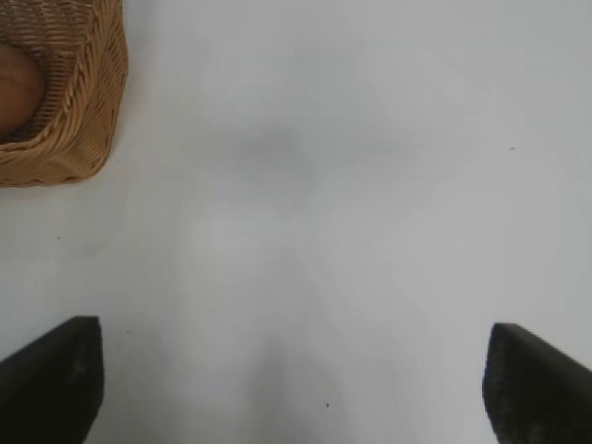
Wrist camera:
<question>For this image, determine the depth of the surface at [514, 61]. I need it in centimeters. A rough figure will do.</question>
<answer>42 cm</answer>
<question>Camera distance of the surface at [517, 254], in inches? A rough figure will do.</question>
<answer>14 in</answer>
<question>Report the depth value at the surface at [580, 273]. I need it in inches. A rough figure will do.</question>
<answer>13 in</answer>
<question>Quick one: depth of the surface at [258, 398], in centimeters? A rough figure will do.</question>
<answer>32 cm</answer>
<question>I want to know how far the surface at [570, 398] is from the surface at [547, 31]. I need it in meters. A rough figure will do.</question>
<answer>0.42 m</answer>
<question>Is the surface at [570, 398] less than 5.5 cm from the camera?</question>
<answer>no</answer>
